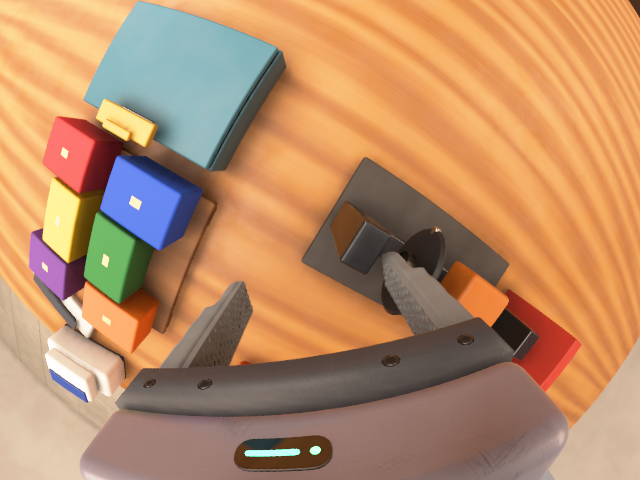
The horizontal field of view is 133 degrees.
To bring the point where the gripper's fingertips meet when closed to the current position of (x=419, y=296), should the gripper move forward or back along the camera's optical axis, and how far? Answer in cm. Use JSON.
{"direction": "back", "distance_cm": 7.1}

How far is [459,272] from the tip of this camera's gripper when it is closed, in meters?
0.112

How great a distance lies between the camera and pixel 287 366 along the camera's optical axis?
69mm

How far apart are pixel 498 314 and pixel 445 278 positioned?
2.17 inches

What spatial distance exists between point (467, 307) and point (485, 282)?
0.023m

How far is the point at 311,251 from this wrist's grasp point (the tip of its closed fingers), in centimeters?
8.7

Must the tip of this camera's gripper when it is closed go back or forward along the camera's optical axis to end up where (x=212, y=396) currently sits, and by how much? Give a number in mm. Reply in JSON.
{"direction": "back", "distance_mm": 124}

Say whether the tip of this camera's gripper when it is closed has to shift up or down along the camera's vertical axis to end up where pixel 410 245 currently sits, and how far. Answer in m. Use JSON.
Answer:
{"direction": "up", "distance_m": 0.026}

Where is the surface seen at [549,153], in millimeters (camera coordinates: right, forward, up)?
(293, 255, 110)

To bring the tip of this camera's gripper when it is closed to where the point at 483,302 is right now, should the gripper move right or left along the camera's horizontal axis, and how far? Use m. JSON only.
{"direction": "right", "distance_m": 0.127}

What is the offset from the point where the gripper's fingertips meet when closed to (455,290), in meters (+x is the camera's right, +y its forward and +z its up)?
(0.105, 0.005, -0.008)

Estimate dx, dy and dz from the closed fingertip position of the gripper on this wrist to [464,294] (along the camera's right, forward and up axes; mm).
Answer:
(108, -5, -10)

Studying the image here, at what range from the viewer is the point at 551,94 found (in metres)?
0.235

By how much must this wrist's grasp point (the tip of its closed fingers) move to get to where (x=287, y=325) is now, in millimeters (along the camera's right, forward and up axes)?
(-33, 117, -67)

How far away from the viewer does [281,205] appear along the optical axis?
0.266 metres

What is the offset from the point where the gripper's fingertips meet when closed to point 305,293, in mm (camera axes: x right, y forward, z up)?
(-12, 107, -27)

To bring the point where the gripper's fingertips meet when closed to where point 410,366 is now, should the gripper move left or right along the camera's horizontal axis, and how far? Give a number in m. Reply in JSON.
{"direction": "right", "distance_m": 0.025}

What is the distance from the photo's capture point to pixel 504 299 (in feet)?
0.594

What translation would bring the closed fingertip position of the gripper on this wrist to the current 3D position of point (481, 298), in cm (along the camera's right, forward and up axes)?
(12.4, -0.4, -1.4)

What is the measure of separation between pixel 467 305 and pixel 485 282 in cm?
2.2
